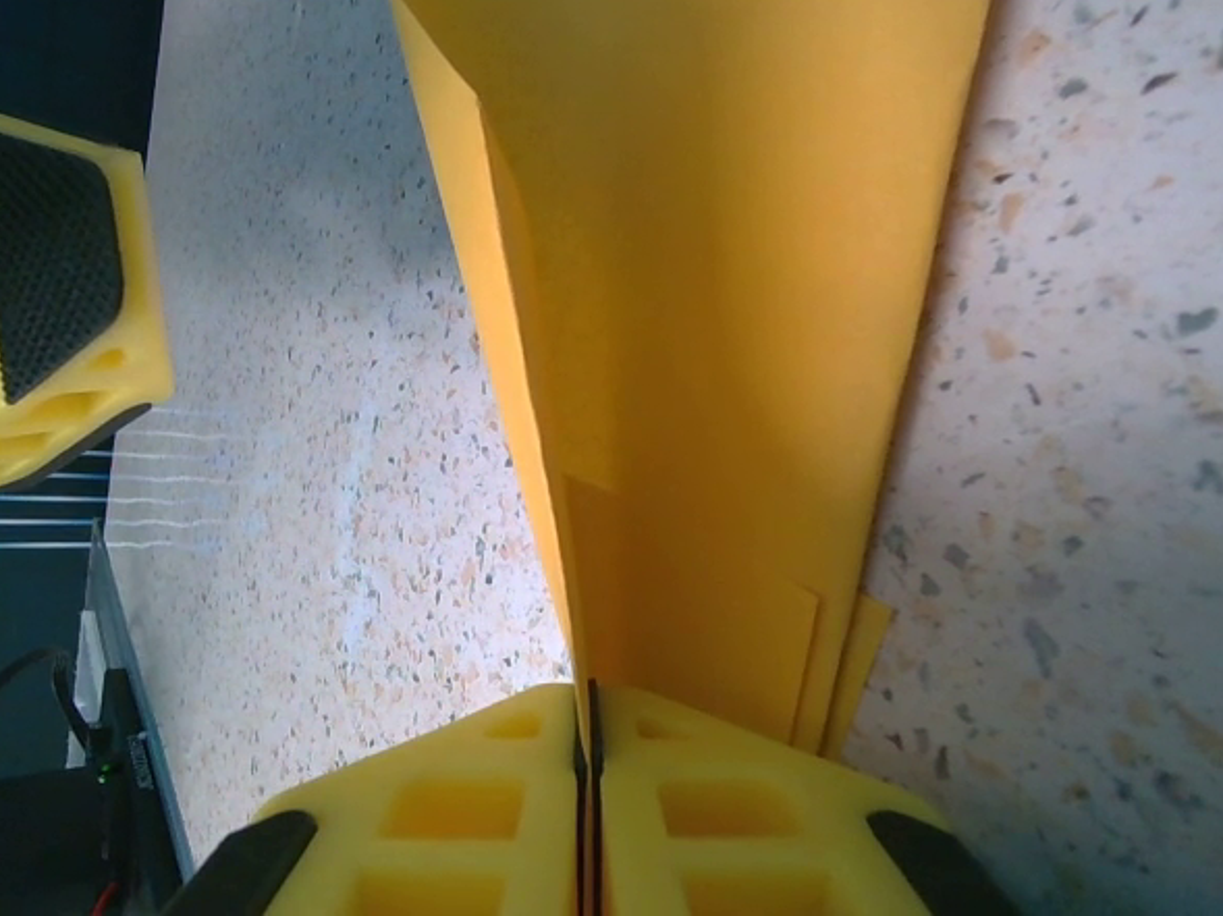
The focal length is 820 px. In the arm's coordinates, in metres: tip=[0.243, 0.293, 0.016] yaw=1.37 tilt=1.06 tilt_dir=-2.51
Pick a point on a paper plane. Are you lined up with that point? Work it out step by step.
Paper plane: at (723, 295)
Spot straight below the gripper: (674, 714)
Gap right in the picture: about 0.019 m
Gap up in the picture: about 0.047 m
Picture right, in the arm's axes = (cos(yaw), sin(yaw)) = (cos(1.37), sin(1.37)) = (0.199, 0.980)
Picture up, in the arm's axes = (-sin(yaw), cos(yaw)) = (-0.980, 0.199)
Move = gap right * picture right + gap up * picture up = 0.019 * (0.199, 0.980) + 0.047 * (-0.980, 0.199) = (-0.042, 0.028) m
Target = tip + move = (0.243, 0.293) + (-0.042, 0.028) = (0.201, 0.321) m
Length of the move = sqrt((-0.042)^2 + 0.028^2) = 0.050 m
Lined up (within 0.02 m)? 0.050 >= 0.02, so no
